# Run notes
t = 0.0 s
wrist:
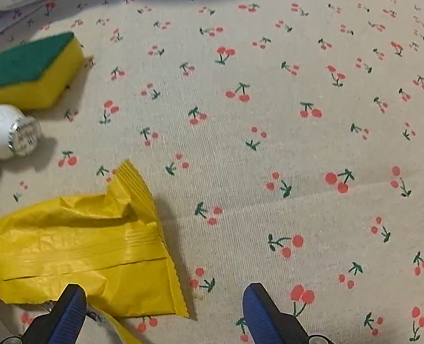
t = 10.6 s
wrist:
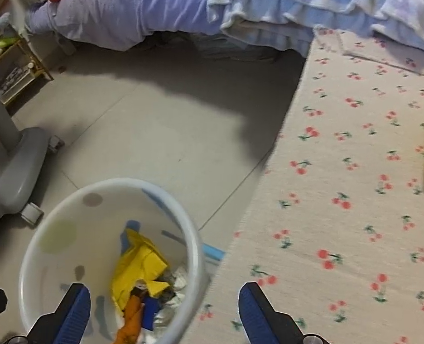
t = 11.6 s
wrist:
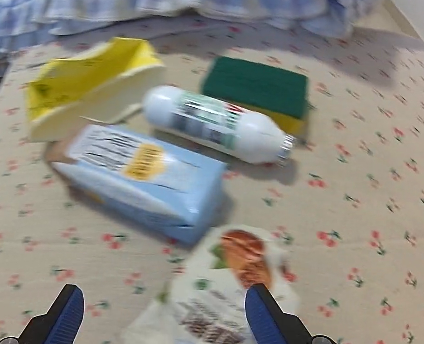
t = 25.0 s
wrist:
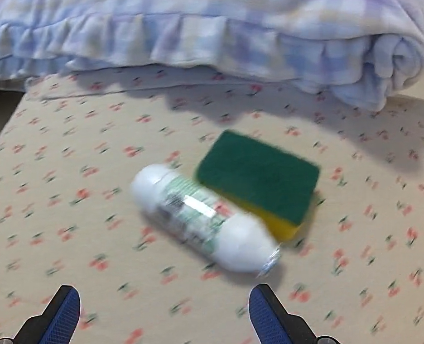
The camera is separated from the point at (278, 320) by 83 mm.
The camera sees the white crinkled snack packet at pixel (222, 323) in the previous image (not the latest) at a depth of 121 mm.
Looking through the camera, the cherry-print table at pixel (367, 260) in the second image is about 160 mm away.
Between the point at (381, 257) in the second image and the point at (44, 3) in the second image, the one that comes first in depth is the point at (381, 257) in the second image.
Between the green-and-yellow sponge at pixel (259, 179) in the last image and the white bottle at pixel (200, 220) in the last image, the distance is 55 mm.
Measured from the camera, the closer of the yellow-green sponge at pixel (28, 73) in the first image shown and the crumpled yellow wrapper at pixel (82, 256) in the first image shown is the crumpled yellow wrapper.
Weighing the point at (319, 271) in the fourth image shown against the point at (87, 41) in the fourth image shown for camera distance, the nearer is the point at (319, 271) in the fourth image shown.
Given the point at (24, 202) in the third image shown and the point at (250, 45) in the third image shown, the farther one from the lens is the point at (250, 45) in the third image shown.
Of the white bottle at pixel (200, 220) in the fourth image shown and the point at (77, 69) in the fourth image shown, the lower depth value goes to the white bottle at pixel (200, 220) in the fourth image shown.
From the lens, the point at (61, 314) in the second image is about 76 mm away.
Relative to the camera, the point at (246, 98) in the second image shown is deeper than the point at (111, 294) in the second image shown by 426 mm.
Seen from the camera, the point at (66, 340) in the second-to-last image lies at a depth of 75 mm.
